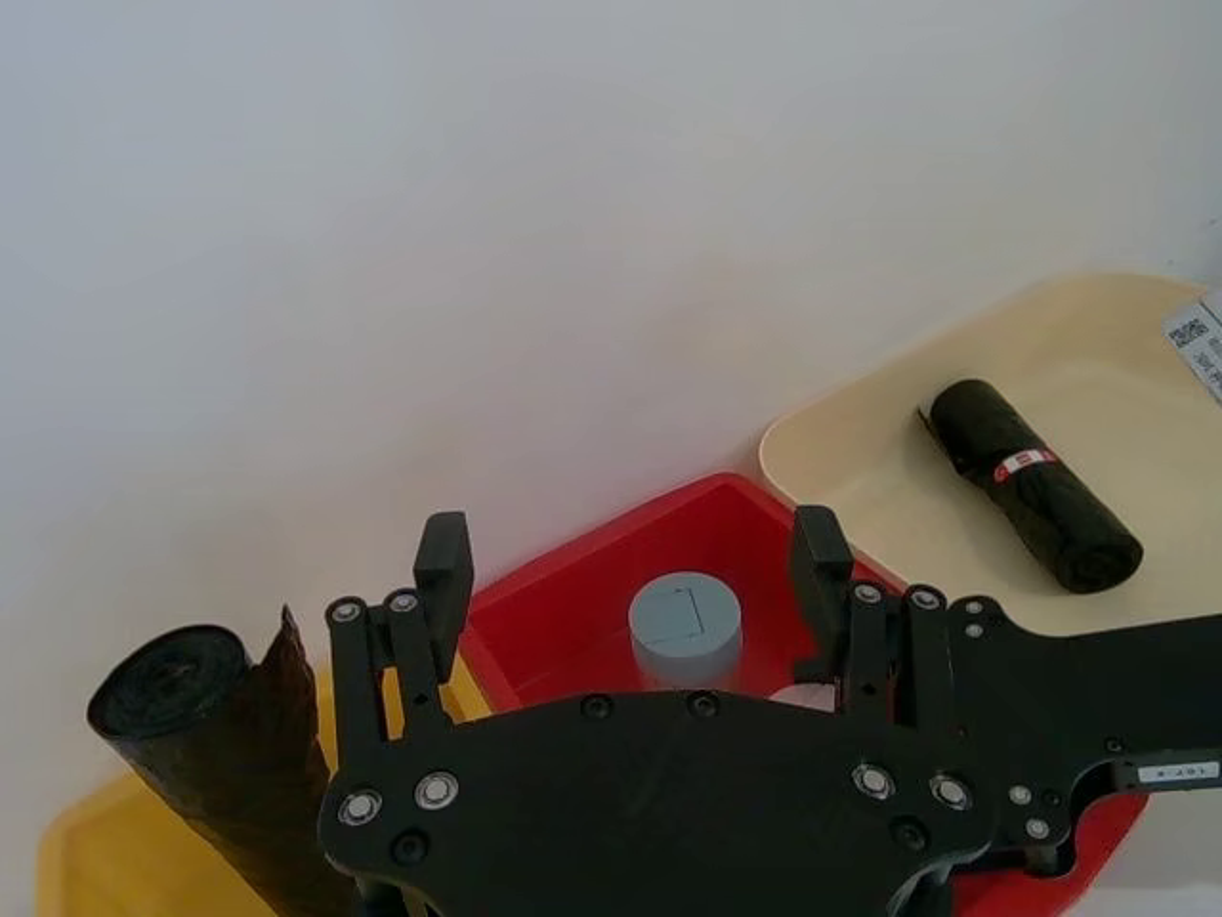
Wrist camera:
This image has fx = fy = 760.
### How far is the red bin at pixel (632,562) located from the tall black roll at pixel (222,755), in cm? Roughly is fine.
They're about 23 centimetres apart.

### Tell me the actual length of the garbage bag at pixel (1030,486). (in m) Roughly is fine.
It's about 0.16 metres long.

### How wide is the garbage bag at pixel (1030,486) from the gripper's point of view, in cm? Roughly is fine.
Roughly 4 centimetres.

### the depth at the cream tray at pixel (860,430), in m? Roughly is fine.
0.49 metres, roughly.

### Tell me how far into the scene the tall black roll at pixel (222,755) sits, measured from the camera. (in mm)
It's 232 millimetres away.

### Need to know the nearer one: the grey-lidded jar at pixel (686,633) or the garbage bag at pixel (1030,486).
It's the grey-lidded jar.

